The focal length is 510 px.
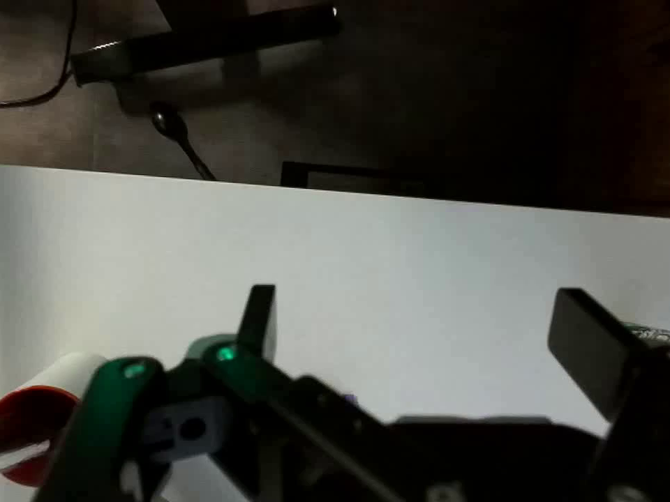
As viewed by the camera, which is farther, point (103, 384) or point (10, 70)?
point (10, 70)

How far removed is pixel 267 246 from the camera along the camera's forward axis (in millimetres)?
526

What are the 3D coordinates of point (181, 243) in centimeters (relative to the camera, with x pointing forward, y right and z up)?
(51.1, -15.5, 0.7)

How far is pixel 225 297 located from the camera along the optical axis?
525 millimetres

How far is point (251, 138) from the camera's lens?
144.7cm

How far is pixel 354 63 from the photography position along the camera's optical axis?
1.467m

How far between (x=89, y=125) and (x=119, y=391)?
1463 millimetres

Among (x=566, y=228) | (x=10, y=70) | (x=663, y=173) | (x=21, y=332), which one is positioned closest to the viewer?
(x=21, y=332)

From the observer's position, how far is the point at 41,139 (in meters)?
1.353

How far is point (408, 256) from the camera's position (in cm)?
55.2

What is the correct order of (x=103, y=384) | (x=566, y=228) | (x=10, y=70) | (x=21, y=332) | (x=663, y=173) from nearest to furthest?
(x=103, y=384) < (x=21, y=332) < (x=566, y=228) < (x=663, y=173) < (x=10, y=70)

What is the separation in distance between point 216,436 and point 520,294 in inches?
20.36

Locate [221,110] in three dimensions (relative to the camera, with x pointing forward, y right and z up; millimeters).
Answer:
(1422, -318, 394)

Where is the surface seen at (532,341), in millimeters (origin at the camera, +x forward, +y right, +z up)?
(587, 222, -102)

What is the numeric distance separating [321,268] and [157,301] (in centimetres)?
17.1

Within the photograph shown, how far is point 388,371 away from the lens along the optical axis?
565mm

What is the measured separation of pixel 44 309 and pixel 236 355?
468 millimetres

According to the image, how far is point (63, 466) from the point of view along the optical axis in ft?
0.265

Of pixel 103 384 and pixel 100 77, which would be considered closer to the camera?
pixel 103 384

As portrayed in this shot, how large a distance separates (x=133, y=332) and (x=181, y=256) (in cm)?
9.2

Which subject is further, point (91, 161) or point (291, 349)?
point (91, 161)

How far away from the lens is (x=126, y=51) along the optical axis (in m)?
1.231

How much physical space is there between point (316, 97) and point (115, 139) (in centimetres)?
57.0
